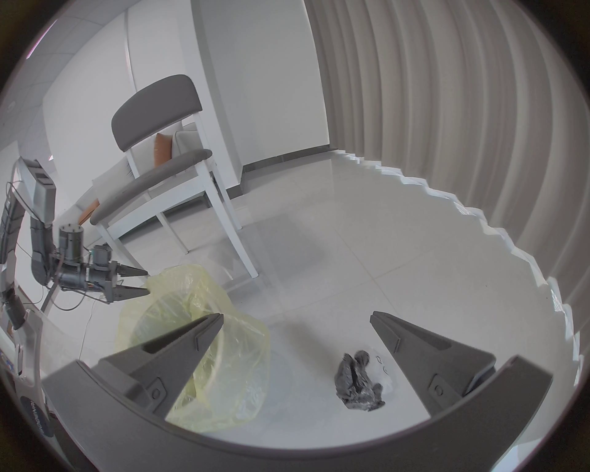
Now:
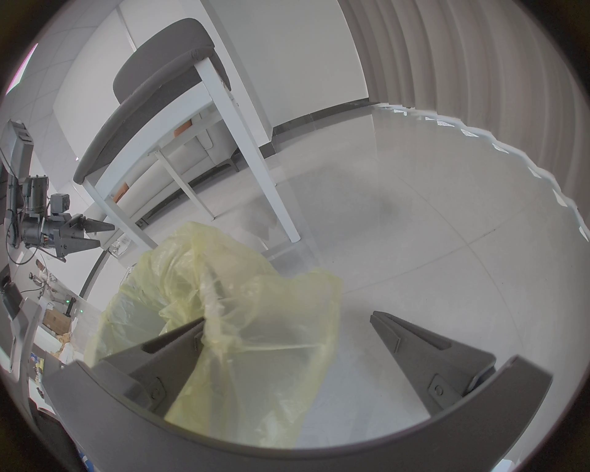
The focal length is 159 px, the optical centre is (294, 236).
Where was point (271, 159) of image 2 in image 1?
[239, 199]
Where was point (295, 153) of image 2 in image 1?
[260, 196]
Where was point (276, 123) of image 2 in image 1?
[246, 162]
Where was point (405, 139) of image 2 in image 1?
[349, 191]
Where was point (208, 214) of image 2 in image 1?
[182, 247]
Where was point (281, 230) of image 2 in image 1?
[245, 267]
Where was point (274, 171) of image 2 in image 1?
[241, 213]
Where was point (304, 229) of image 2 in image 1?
[262, 267]
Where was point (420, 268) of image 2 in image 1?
[336, 296]
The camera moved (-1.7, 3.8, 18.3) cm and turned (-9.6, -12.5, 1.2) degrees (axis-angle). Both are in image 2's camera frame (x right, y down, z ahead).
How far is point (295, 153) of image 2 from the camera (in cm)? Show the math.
Same point in image 1: (260, 196)
Lens distortion: too large to triangulate
Depth ≈ 90.1 cm
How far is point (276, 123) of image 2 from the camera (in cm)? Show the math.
Same point in image 1: (246, 162)
Lens distortion: too large to triangulate
Depth ≈ 146.5 cm
